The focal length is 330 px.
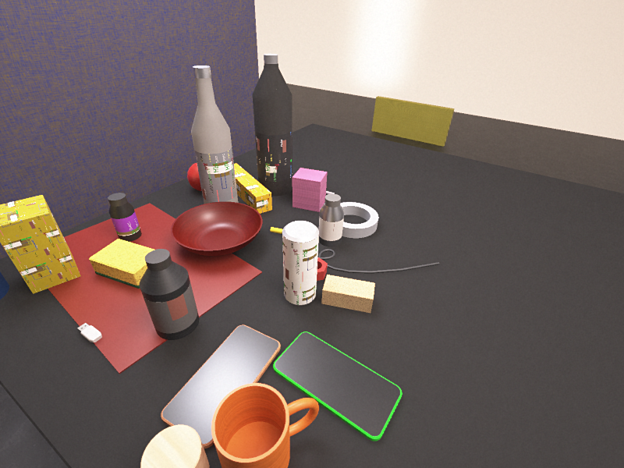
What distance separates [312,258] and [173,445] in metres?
0.272

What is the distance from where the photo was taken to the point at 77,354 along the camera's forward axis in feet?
1.482

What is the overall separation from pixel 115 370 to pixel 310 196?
1.608 feet

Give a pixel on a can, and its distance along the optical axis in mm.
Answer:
[300, 261], 479 mm

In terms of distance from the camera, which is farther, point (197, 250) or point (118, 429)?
point (197, 250)

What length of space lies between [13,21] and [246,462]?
3.239 ft

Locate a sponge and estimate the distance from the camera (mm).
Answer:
[122,262], 552 mm

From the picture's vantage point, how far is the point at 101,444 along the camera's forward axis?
36.2cm

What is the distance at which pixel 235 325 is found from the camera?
0.499 meters

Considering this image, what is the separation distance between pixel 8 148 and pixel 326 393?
91.9 centimetres

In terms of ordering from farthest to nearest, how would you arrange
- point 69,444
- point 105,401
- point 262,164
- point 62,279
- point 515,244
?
point 262,164 > point 515,244 > point 62,279 > point 105,401 > point 69,444

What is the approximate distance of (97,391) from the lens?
0.410 meters

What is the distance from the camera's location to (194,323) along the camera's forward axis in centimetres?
48.4

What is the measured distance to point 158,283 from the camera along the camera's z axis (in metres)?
0.421

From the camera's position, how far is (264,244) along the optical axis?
2.190ft

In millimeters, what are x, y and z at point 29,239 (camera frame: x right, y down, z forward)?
(-426, 8, 498)

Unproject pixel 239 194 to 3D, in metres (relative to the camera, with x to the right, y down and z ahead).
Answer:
(-0.182, -0.098, 0.823)

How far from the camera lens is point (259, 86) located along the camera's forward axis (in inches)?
27.80

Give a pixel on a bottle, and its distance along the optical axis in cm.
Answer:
(273, 129), 73.7 cm

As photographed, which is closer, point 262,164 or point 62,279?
point 62,279
